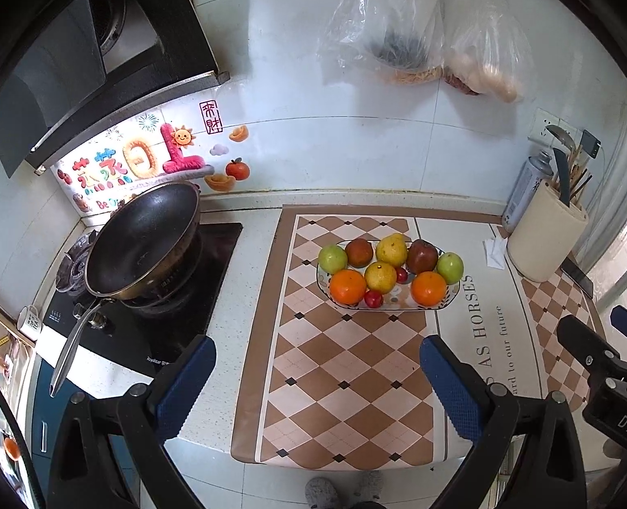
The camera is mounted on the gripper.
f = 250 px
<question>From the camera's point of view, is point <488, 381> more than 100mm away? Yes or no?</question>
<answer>Yes.</answer>
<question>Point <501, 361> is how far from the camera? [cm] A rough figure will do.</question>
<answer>33cm.</answer>
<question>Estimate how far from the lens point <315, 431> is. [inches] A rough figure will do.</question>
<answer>12in.</answer>
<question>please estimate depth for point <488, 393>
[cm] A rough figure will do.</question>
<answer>6cm.</answer>
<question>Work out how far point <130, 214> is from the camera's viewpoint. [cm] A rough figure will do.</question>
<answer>49cm.</answer>
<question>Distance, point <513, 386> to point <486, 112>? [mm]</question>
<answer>549mm.</answer>
